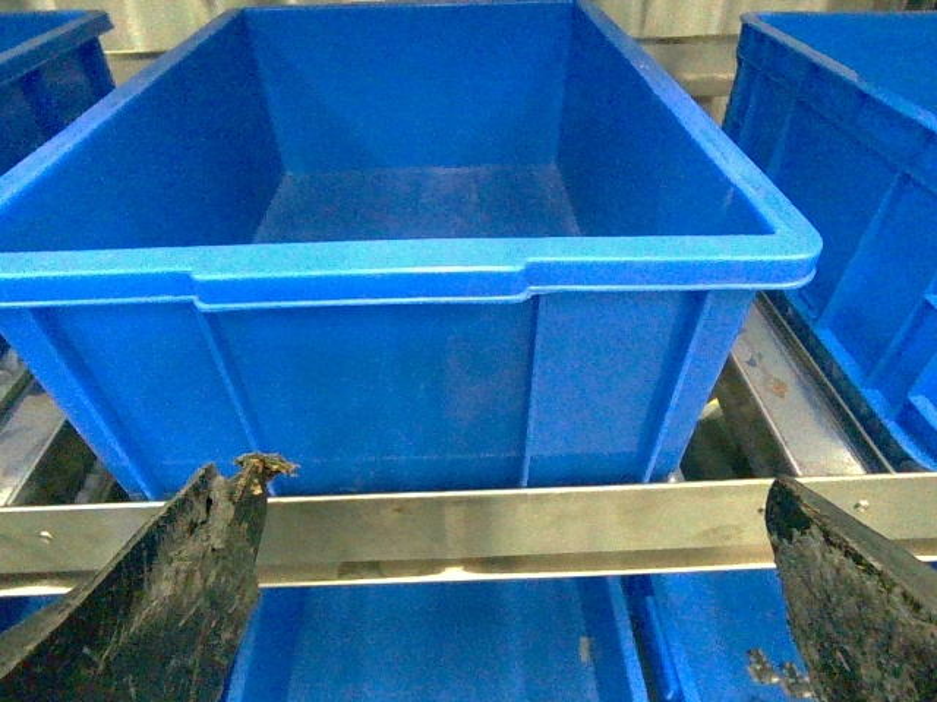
The forward distance from the fingertips along the gripper's pointing direction to the box at (498, 269) is 11.6 centimetres.
